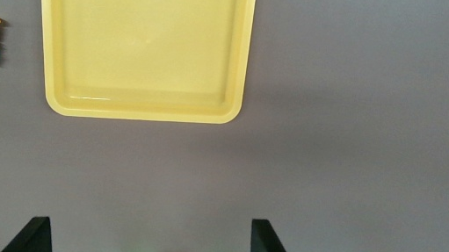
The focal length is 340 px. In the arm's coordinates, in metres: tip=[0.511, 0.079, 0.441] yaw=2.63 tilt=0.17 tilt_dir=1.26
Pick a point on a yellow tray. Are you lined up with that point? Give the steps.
Yellow tray: at (149, 36)
Where the gripper would land: (160, 67)
Offset right in the picture ≈ -0.016 m
Offset up in the picture ≈ 0.054 m
Picture right, in the arm's axes = (cos(yaw), sin(yaw)) = (cos(2.63), sin(2.63)) = (-0.872, 0.490)
Picture up, in the arm's axes = (-sin(yaw), cos(yaw)) = (-0.490, -0.872)
Move = offset right × picture right + offset up × picture up = -0.016 × (-0.872, 0.490) + 0.054 × (-0.490, -0.872) = (-0.013, -0.055) m
Target = tip + move = (0.511, 0.079) + (-0.013, -0.055) = (0.498, 0.024) m
Distance to move = √((-0.013)² + (-0.055)²) = 0.057 m
Lined up (within 0.02 m)? 0.057 ≥ 0.02, so no
